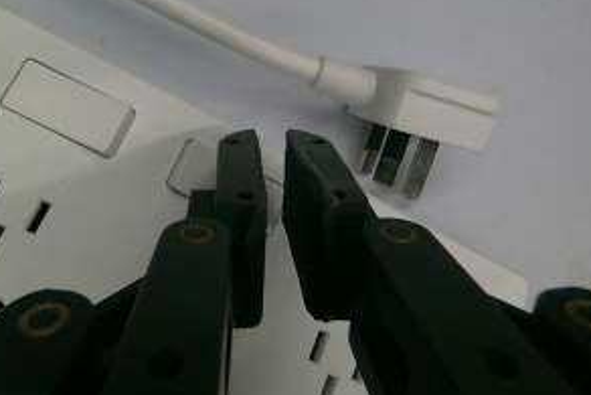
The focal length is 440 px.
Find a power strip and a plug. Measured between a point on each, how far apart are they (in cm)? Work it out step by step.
Power strip: pixel (13, 163), depth ≈ 10.3 cm
Plug: pixel (415, 106), depth ≈ 11.8 cm
Difference in the image plane ≈ 10.2 cm
Depth difference = 11.8 - 10.3 = 1.5 cm
Total distance = sqrt(difference in the image plane^2 + depth difference^2) = sqrt(10.2^2 + 1.5^2) = 10.3 cm
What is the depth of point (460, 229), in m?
0.150
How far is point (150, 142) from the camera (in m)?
0.110
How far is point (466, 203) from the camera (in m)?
0.153
